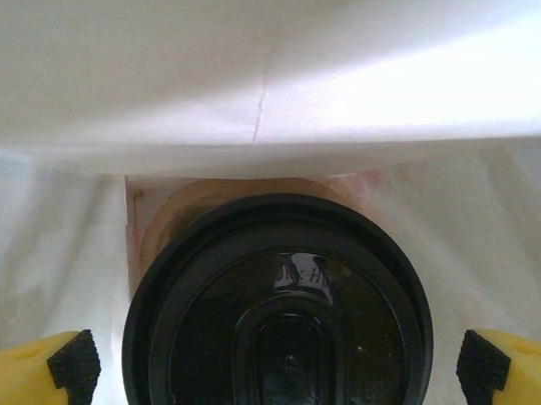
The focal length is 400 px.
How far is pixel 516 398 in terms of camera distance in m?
0.073

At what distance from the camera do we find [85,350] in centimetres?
9.0

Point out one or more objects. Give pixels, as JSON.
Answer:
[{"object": "cup", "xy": [279, 325]}]

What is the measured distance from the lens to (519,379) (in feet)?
0.235

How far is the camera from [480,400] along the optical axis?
0.279 feet

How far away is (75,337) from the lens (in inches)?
3.35

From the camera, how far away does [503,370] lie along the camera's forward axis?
76 millimetres
